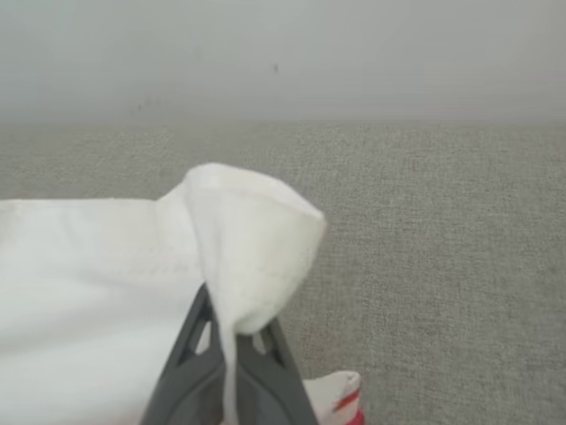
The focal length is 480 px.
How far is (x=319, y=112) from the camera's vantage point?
0.584 metres

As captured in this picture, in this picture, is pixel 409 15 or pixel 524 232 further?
pixel 409 15

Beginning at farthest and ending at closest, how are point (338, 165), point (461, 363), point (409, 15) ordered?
point (409, 15), point (338, 165), point (461, 363)

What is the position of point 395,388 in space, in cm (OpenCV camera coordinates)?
(4.2, 6.7, 18.2)

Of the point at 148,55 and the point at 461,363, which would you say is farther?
the point at 148,55

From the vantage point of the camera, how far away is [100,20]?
0.537 m

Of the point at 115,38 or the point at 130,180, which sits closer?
the point at 130,180

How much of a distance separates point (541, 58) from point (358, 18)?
186mm

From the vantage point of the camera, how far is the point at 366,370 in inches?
7.37

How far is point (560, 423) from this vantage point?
170mm

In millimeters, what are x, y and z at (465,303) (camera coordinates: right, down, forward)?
(76, 38, 205)

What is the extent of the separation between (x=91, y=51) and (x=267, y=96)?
0.743ft

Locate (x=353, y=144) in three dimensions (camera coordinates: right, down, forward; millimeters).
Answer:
(42, -40, 291)

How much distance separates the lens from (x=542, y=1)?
453 millimetres

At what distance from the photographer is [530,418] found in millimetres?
172

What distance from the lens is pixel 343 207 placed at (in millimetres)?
249

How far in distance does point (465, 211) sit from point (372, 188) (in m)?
0.047

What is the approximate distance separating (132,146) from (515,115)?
0.431 m

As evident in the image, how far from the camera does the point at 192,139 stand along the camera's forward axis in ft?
1.044

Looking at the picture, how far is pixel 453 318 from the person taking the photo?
20.0cm

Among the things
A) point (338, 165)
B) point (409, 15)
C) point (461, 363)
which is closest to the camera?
point (461, 363)

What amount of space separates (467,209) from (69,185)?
0.235 metres

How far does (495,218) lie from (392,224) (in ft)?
0.158
